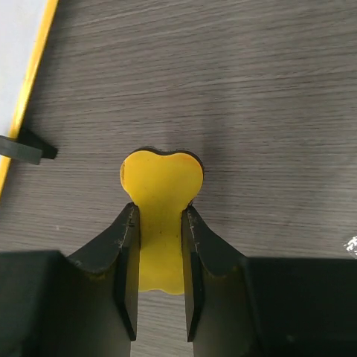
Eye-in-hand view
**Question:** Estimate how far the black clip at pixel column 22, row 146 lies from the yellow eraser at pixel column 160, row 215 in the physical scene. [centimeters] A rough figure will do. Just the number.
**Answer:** 13

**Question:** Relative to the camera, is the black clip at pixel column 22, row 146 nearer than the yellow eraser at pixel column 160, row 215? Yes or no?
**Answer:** no

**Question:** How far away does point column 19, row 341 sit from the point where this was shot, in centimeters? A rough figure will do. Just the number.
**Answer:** 3

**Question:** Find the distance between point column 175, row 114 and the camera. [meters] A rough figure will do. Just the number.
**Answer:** 0.19

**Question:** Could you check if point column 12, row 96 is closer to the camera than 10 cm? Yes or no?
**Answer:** no

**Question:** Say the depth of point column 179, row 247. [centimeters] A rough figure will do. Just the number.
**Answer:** 14

